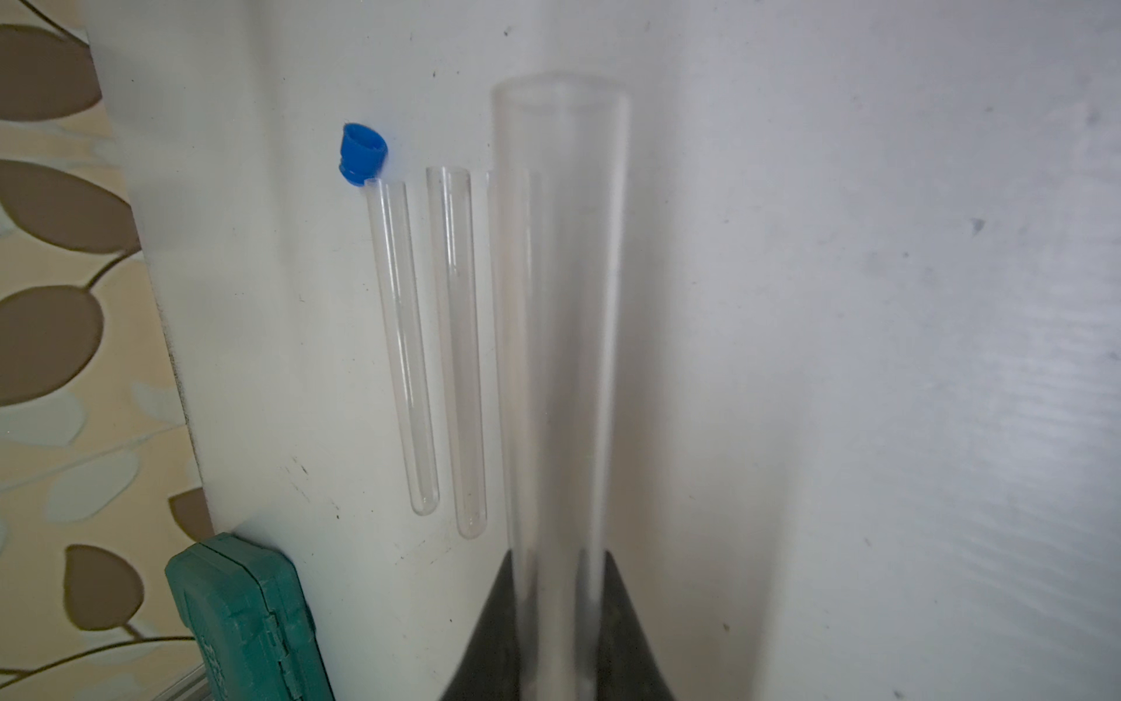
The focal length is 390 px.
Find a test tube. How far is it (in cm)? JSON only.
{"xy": [387, 200], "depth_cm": 17.4}
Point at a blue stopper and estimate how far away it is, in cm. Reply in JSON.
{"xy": [364, 149], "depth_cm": 16.1}
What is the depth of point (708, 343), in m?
0.111
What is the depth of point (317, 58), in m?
0.180
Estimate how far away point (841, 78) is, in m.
0.085
